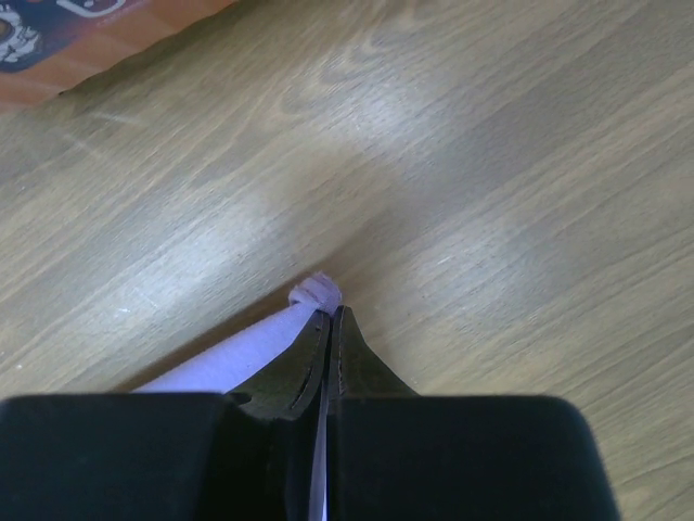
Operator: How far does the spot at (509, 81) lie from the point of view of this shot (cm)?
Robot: 19.7 cm
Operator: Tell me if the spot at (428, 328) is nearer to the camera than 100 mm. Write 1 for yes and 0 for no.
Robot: 0
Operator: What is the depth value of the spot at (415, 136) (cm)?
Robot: 20.2 cm
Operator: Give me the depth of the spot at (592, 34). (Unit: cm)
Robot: 19.2 cm
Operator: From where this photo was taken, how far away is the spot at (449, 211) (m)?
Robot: 0.210 m
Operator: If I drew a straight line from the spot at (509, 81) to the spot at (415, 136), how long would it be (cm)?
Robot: 4.9 cm
